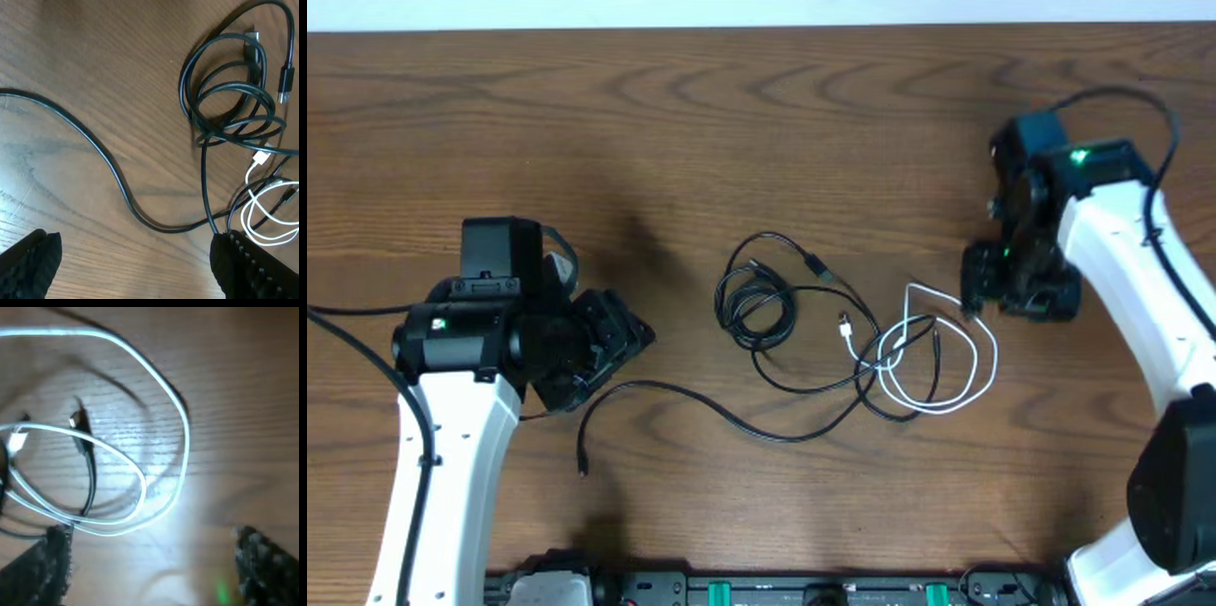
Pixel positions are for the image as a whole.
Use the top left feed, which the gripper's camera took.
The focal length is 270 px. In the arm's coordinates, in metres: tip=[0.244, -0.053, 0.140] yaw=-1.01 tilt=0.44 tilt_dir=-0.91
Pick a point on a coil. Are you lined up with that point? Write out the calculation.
Coil: pixel (234, 91)
Going straight down, the gripper lands at: (57, 122)
Offset right in the picture ≈ 0.184 m
Offset up in the picture ≈ 0.012 m
Picture right, in the arm's axes = (cos(yaw), sin(yaw)) = (cos(-1.01), sin(-1.01)) = (0.532, -0.847)
Picture up, in the arm's axes = (-sin(yaw), cos(yaw)) = (0.847, 0.532)
Move = offset right × picture right + offset up × picture up = 0.184 × (0.532, -0.847) + 0.012 × (0.847, 0.532) = (0.108, -0.149) m
New position = tip + move = (0.244, -0.053) + (0.108, -0.149) = (0.352, -0.202) m
Length of the move = √(0.108² + (-0.149)²) = 0.184 m
Lined up (within 0.02 m)? 0.184 ≥ 0.02, so no
